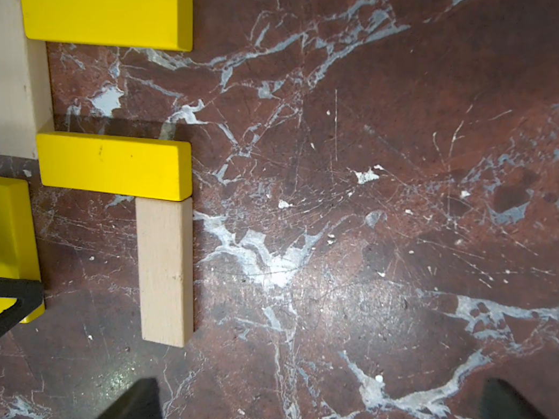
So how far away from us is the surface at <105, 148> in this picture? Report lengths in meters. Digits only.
0.215
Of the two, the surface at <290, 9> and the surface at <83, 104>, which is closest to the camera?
surface at <290, 9>
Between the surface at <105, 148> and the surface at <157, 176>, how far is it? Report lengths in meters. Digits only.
0.034
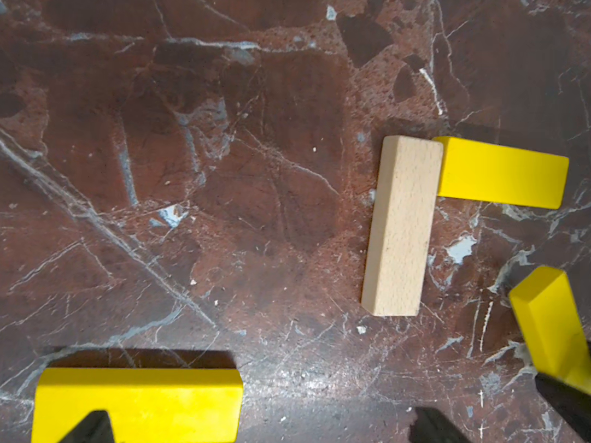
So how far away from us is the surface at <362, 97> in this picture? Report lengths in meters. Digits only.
0.197
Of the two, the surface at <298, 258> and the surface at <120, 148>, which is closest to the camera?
surface at <120, 148>
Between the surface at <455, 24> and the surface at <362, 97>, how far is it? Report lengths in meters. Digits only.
0.068
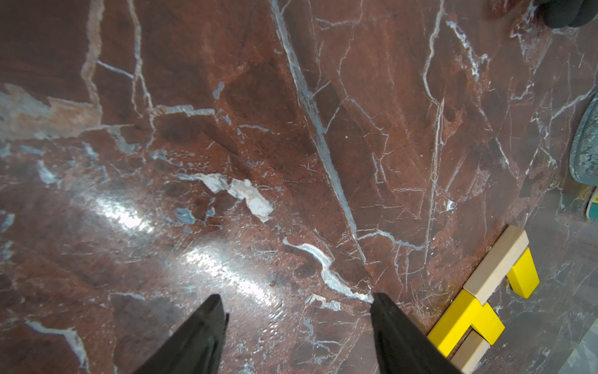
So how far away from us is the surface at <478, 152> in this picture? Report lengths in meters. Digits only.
0.192
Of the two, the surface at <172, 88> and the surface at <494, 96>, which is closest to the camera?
surface at <172, 88>
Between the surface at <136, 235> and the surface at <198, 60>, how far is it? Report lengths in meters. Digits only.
0.088
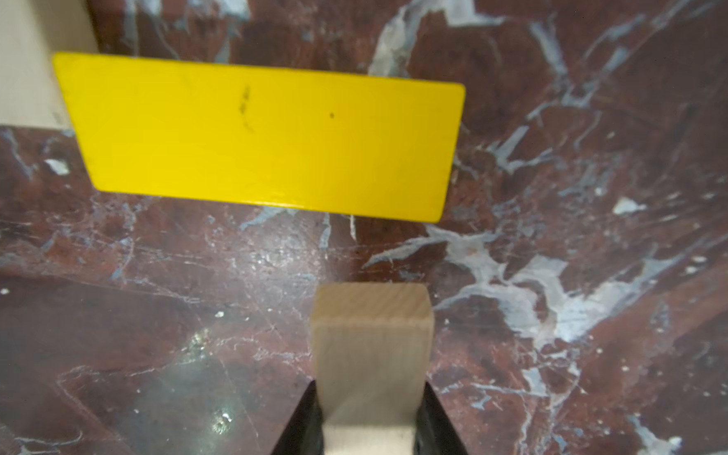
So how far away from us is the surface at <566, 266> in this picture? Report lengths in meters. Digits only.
0.089
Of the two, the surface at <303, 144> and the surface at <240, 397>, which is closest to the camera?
surface at <303, 144>
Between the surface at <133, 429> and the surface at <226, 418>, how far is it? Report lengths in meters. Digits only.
0.052
